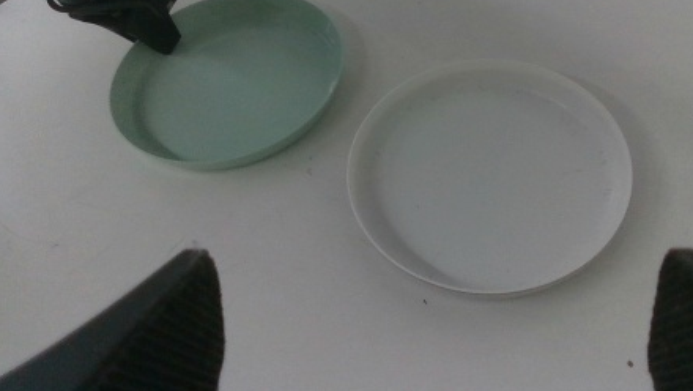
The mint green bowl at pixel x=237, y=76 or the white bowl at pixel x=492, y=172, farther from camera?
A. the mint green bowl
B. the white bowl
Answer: A.
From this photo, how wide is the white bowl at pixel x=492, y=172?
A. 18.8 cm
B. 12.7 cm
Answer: A.
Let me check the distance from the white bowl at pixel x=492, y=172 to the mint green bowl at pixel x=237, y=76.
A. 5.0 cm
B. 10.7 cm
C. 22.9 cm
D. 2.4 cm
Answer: C.
